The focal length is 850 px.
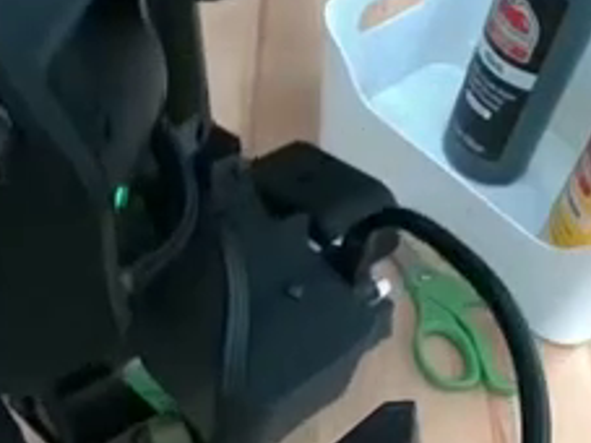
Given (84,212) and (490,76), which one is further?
(490,76)

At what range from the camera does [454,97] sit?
0.490 metres

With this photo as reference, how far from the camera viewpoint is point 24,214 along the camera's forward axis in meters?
0.146

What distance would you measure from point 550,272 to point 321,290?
16.7 cm

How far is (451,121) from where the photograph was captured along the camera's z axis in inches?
17.85

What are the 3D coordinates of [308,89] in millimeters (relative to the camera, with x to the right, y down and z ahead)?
(10, -72, 486)

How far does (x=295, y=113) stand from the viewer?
47.3 centimetres

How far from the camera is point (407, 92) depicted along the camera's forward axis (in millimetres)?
489

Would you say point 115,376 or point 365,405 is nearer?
point 115,376

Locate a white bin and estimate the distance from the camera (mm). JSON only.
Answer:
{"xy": [514, 251], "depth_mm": 370}

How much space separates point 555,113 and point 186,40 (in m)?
0.299

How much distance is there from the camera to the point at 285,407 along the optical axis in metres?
0.209

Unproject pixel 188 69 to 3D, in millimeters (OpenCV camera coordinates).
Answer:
(-25, -37, 225)

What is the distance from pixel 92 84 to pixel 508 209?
0.322 metres

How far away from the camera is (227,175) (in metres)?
0.238

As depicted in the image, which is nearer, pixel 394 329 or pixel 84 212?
pixel 84 212

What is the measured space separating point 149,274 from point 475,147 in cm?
25.4

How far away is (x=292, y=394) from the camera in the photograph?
8.25 inches
